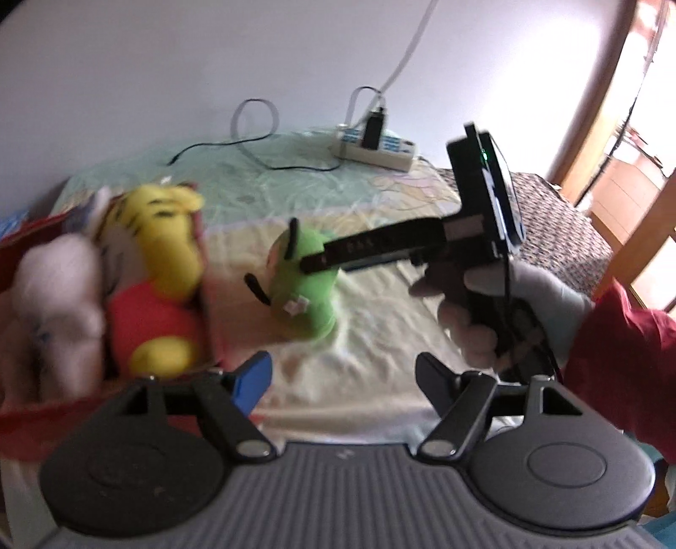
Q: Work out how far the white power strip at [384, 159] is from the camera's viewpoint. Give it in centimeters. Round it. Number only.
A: 57
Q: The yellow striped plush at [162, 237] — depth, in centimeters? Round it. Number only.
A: 18
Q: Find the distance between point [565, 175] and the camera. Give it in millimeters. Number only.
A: 1113
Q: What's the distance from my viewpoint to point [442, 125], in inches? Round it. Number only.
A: 31
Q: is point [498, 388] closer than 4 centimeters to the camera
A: no
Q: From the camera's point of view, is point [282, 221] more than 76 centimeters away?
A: no
